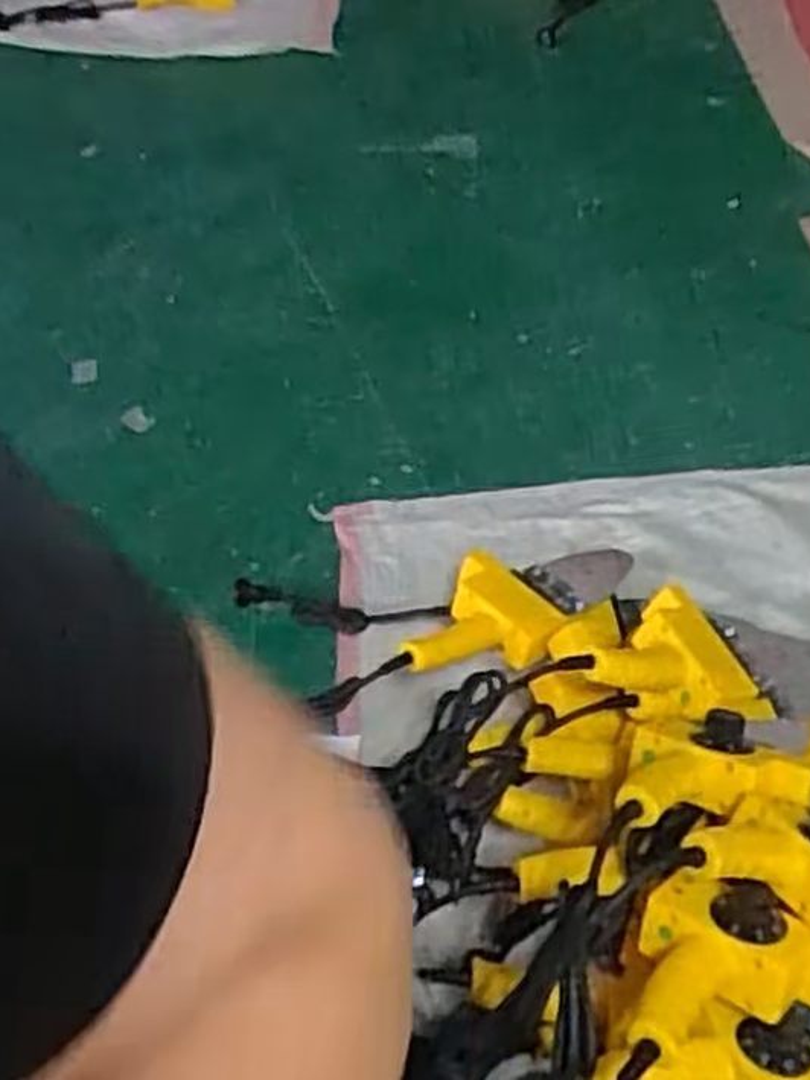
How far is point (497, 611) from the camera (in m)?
1.137
